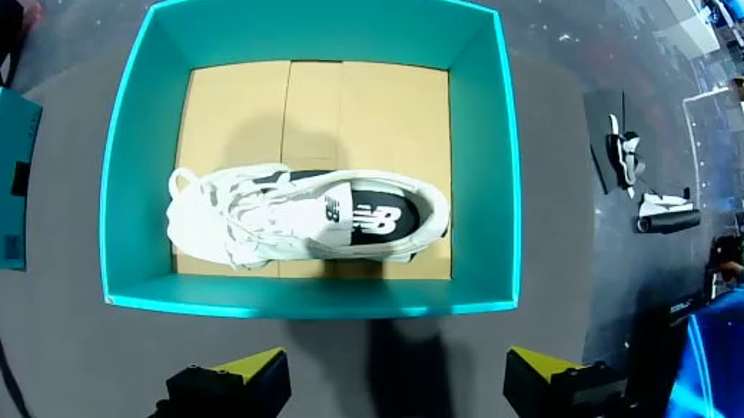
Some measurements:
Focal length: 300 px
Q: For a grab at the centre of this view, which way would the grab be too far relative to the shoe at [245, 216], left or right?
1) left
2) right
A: 2) right
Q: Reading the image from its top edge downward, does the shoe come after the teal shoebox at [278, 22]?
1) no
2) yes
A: 2) yes
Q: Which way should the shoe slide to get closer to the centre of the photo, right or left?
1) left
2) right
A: 2) right
